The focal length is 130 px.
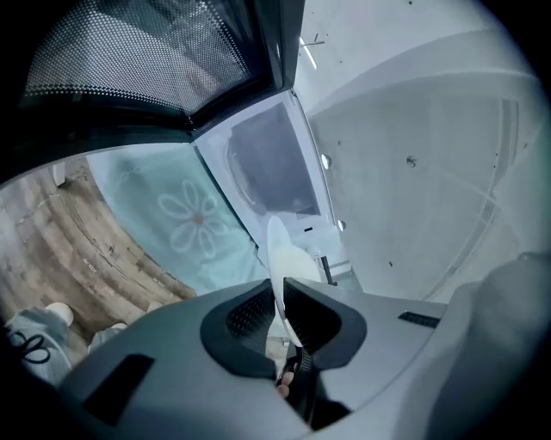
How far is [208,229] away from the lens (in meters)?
0.251

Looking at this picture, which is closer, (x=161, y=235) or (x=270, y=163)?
(x=161, y=235)

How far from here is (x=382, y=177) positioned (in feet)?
7.896

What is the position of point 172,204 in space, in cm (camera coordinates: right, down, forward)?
(-17.4, -2.3, 18.3)

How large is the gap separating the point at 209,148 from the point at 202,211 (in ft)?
0.477

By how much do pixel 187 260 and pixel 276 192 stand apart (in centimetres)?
25.3

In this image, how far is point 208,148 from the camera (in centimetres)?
25.2

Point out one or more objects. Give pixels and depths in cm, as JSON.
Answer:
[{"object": "open microwave", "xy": [270, 163], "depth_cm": 28.5}]

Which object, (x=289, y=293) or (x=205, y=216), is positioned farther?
(x=205, y=216)

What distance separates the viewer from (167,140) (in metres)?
0.173

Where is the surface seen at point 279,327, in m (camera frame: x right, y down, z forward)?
(0.013, 0.446, 0.433)

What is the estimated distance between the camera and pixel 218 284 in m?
0.236

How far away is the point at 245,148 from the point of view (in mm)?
264

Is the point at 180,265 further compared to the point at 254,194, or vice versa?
the point at 254,194

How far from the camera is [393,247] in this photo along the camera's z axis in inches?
107.41

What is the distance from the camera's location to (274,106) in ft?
0.687

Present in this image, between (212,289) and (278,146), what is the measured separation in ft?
1.145

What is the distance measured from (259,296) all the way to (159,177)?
235mm
